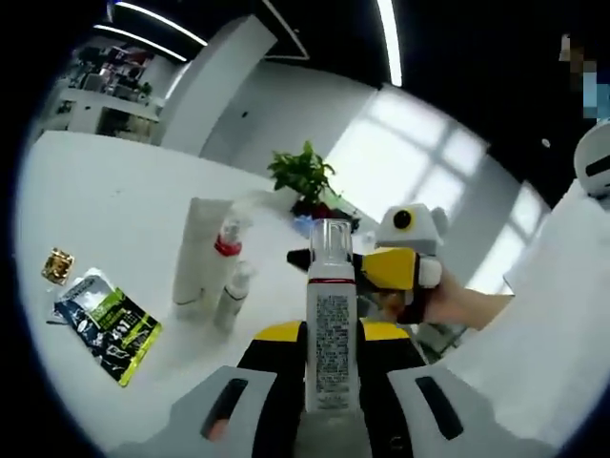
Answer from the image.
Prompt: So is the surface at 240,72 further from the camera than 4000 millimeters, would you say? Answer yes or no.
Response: no

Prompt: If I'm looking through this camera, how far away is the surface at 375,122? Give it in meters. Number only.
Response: 2.231

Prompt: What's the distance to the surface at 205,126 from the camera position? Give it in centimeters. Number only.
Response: 215.3

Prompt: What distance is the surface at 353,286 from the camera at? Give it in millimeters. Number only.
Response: 111

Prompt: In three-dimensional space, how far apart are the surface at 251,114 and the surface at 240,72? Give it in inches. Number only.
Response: 30.9

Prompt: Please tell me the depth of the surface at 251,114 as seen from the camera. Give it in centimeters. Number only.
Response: 260.3

